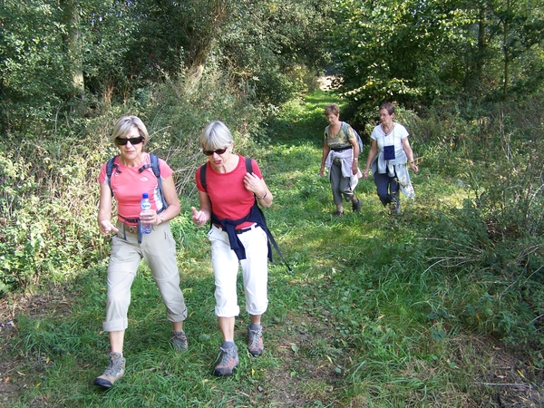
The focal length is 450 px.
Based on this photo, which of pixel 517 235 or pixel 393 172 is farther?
pixel 393 172

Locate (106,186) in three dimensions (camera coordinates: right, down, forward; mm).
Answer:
(-1216, -130, 3307)

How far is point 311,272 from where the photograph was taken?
5.03m

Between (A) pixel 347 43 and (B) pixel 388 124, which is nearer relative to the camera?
(B) pixel 388 124

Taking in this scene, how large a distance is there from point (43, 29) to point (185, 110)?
9.12 ft

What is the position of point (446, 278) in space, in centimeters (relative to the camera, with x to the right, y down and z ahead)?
(164, 70, 423)

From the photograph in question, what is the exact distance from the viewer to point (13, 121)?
7.05 m

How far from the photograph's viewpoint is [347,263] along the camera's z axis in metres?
5.18

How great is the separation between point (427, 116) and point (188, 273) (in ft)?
28.8

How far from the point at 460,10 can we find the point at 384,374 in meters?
10.7

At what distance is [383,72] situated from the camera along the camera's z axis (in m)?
12.4

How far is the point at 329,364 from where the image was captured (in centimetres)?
357

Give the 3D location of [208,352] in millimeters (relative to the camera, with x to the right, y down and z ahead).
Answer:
(-525, 1218, 3695)

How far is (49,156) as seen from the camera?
5523 mm

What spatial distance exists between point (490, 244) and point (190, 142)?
540 cm

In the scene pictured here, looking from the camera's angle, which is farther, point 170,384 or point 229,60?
point 229,60

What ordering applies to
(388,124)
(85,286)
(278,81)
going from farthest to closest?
(278,81)
(388,124)
(85,286)

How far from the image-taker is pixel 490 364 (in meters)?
3.38

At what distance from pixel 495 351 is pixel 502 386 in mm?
350

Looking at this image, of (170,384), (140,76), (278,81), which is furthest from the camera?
(278,81)

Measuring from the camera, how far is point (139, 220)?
10.9 ft

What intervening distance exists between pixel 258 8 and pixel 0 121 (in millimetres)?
8453

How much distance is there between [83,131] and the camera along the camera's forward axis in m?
6.67
